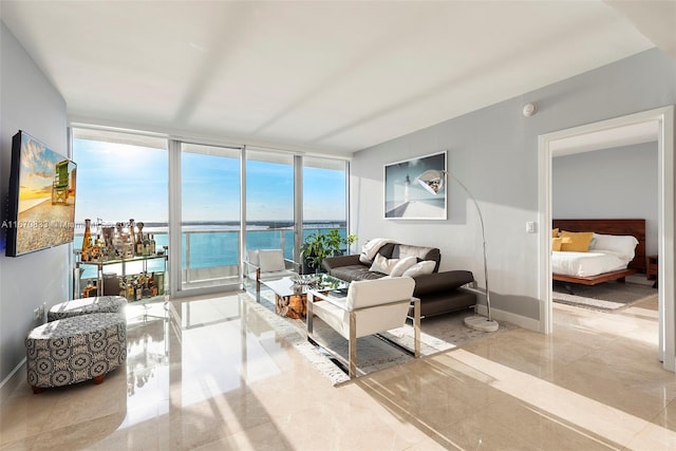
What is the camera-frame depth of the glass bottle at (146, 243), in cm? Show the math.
Edges: (146, 234), (146, 255)
True span across the view ≈ 26.8 cm
Span in pixels = 255 − 234 = 21 px
Focal length ≈ 310 px
Distance from the camera = focal length × true span / span in pixels = 310 × 26.8 / 21 = 395.6 cm
